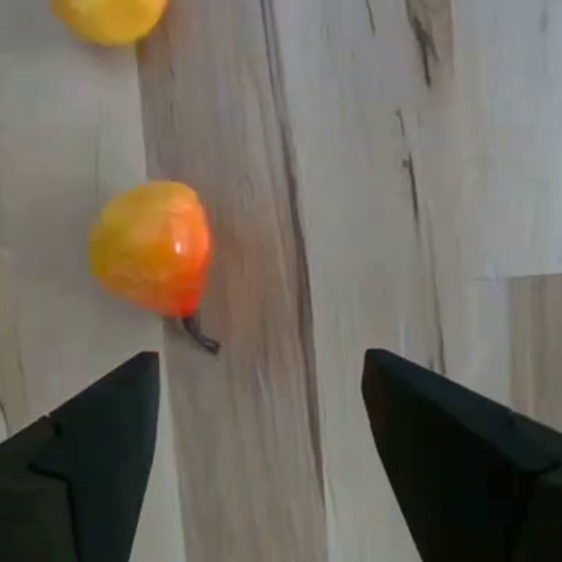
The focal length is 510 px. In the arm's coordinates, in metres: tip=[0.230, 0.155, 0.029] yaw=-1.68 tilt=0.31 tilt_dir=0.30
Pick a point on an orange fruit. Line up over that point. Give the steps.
Orange fruit: pixel (153, 248)
Going straight down, the gripper lands at: (275, 334)
Gap right in the image ≈ -0.028 m
Gap up in the image ≈ 0.025 m
Image right, in the arm's axes = (cos(yaw), sin(yaw)) = (cos(-1.68), sin(-1.68)) = (-0.109, -0.994)
Image up, in the arm's axes = (-sin(yaw), cos(yaw)) = (0.994, -0.109)
Move = gap right × image right + gap up × image up = -0.028 × (-0.109, -0.994) + 0.025 × (0.994, -0.109) = (0.028, 0.025) m
Target = tip + move = (0.230, 0.155) + (0.028, 0.025) = (0.258, 0.180) m
Length of the move = √(0.028² + 0.025²) = 0.038 m
Lined up before moving (within 0.02 m)? 0.038 ≥ 0.02, so no
